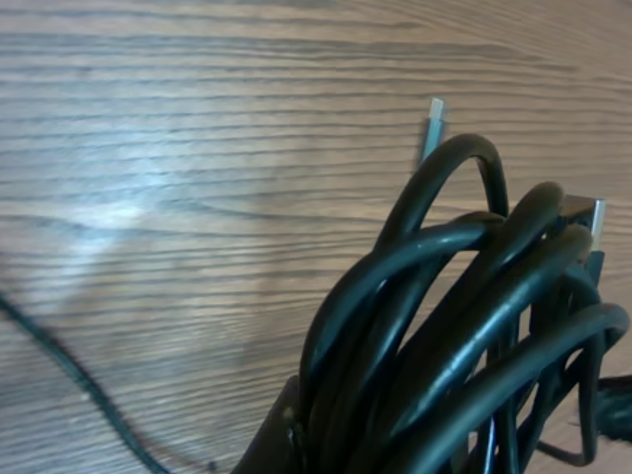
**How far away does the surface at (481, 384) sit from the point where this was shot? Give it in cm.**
It's 7.1 centimetres away.

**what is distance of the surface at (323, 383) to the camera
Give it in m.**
Roughly 0.080 metres from the viewpoint.

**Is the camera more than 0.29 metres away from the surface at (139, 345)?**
No

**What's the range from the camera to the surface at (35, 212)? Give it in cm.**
Looks like 20.0 centimetres.

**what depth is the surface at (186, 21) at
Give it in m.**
Somewhere near 0.234 metres.

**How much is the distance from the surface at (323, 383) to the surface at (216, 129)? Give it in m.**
0.186 metres

